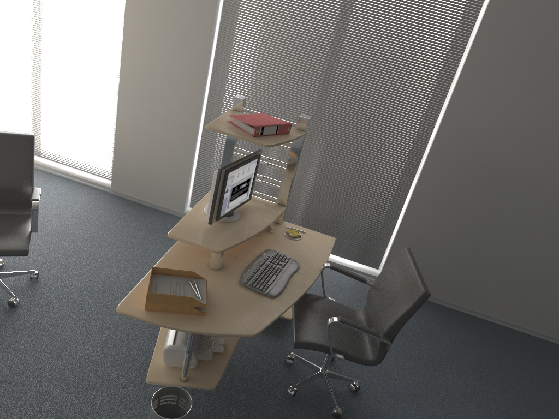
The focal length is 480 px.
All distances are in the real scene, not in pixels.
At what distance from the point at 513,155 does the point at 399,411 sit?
2.15 metres

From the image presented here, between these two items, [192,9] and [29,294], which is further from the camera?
[192,9]

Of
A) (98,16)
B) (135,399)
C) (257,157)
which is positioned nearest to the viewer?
(135,399)

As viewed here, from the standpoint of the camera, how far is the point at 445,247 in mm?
4293

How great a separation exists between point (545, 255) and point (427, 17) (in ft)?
7.24

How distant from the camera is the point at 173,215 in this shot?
4812mm

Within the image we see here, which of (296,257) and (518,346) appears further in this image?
(518,346)

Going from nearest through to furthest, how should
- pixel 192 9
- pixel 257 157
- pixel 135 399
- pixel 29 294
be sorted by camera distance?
1. pixel 135 399
2. pixel 257 157
3. pixel 29 294
4. pixel 192 9

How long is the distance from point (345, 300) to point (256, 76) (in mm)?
2083

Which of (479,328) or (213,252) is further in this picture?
(479,328)

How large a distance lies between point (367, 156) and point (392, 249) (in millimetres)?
899

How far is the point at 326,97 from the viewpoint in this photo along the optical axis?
161 inches

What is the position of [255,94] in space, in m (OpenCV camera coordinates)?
(-0.21, -1.00, 4.21)

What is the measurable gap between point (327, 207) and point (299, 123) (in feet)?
4.52

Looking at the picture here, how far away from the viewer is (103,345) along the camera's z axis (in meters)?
3.17

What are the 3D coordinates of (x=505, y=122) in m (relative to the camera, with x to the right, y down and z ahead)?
(1.75, -0.68, 3.76)

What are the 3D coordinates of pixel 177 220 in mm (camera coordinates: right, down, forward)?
(-1001, 109, 4734)

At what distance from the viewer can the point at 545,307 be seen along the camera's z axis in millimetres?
4299

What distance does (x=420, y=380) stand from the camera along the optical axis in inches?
140

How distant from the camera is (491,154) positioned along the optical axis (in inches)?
153

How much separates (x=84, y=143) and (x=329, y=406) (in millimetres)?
3426

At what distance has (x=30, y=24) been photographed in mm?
4448

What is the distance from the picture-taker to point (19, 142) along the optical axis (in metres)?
3.23
